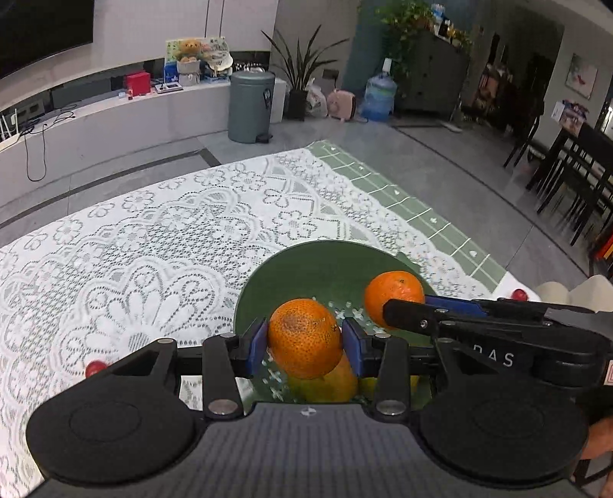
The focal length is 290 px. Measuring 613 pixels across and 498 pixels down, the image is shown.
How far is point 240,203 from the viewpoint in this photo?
0.446 meters

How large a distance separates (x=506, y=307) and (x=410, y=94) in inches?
111.69

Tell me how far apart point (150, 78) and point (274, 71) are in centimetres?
89.4

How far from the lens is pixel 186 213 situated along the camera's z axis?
412mm

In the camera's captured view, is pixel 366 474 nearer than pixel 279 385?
Yes

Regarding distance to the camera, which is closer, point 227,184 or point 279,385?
point 279,385

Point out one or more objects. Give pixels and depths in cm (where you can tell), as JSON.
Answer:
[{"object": "grey bin", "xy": [251, 105], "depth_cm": 138.2}, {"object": "green bowl", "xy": [307, 264], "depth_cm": 29.4}, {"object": "white lace cloth", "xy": [153, 238]}]

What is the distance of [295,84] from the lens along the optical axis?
5.796 feet

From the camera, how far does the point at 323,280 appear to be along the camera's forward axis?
1.030 feet

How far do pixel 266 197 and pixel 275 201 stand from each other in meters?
0.018

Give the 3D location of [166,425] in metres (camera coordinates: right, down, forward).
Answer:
(-0.031, 0.037, 0.049)

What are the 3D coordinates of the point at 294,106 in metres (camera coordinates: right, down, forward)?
(-0.097, -1.061, 1.839)

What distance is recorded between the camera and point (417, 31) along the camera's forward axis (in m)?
1.828

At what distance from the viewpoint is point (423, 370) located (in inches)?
3.52

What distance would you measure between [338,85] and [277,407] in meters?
2.616

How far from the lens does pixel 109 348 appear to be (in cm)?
24.2

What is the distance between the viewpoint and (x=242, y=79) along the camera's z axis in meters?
1.278

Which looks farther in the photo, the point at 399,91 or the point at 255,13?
the point at 399,91
